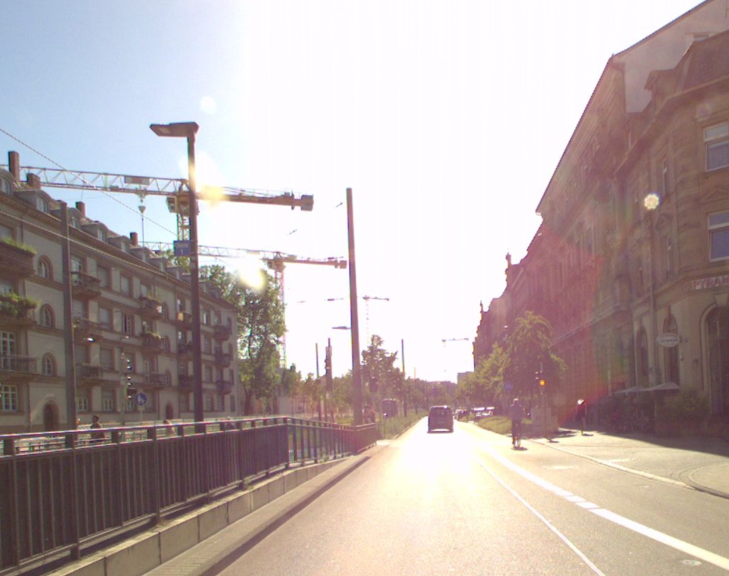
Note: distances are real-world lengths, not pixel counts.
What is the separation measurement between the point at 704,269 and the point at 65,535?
994 inches

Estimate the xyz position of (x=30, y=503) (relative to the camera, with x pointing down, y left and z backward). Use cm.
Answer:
(144, 224, -445)

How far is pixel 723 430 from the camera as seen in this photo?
75.0 feet

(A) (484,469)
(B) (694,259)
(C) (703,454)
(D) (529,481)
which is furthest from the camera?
(B) (694,259)

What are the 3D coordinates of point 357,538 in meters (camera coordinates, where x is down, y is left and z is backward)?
(2.90, 0.08, -7.32)

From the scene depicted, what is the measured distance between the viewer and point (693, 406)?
2360 cm

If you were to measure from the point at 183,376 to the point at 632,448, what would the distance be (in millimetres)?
53021

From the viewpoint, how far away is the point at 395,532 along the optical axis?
299 inches

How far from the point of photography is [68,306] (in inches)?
1886

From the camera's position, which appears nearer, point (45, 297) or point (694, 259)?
point (694, 259)

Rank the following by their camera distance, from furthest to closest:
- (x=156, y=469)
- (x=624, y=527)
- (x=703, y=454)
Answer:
1. (x=703, y=454)
2. (x=624, y=527)
3. (x=156, y=469)

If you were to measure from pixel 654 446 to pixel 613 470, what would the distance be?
7.42m

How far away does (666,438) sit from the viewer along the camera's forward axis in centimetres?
2298

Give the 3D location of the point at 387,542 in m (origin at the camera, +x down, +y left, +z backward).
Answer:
(2.82, -0.26, -6.98)

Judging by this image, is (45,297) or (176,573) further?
(45,297)

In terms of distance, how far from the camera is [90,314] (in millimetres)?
50780

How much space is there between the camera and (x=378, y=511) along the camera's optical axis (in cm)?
911

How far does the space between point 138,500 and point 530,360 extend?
1399 inches

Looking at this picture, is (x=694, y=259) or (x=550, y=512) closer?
(x=550, y=512)

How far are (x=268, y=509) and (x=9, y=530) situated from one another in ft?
16.6

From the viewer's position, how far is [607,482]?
11731 millimetres

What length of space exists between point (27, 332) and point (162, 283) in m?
21.6

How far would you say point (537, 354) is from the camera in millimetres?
39291
